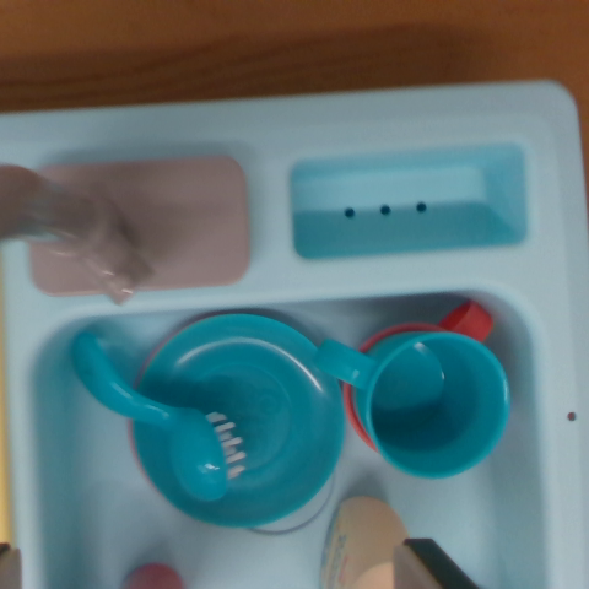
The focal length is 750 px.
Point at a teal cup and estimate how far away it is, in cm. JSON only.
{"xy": [431, 398], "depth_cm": 33.4}
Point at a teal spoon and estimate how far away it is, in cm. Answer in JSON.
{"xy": [196, 453], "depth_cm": 32.0}
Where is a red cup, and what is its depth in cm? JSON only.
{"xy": [469, 319], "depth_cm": 32.0}
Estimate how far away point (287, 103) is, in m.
0.296
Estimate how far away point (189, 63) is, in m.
0.400
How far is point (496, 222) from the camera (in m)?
0.319
